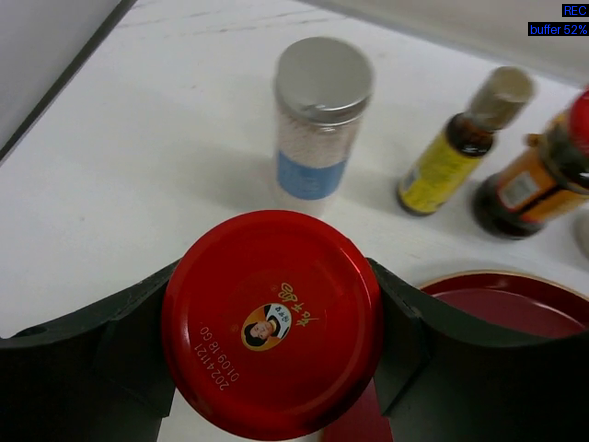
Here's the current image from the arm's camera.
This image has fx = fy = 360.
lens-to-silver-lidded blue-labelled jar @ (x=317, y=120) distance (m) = 0.205
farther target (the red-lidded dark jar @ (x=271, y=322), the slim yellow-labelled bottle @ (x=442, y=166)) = slim yellow-labelled bottle
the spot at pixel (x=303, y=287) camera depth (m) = 0.107
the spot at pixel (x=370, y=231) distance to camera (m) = 0.333
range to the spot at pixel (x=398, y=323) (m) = 0.098
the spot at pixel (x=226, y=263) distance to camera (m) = 0.107
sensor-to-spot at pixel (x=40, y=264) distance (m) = 0.307
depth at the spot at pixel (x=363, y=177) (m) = 0.354
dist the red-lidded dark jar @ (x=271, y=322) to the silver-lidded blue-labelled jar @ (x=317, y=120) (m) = 0.137
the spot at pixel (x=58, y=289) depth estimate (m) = 0.300
